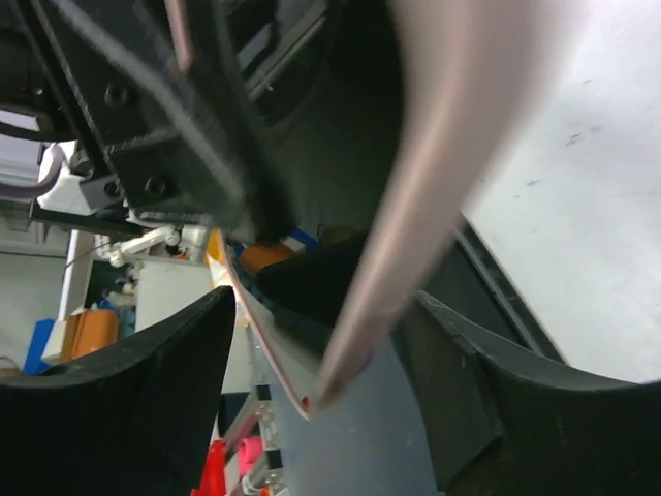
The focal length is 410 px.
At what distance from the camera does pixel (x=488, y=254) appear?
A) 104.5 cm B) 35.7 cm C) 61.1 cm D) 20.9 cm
B)
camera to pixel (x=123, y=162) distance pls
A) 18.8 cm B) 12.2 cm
B)
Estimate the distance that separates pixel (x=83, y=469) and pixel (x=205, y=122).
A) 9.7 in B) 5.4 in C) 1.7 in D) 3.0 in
D)
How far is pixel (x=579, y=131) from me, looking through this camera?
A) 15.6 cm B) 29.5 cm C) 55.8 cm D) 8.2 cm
B)
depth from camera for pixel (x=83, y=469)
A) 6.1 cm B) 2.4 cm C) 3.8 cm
A)
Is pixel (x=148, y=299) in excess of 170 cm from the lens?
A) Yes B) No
A)
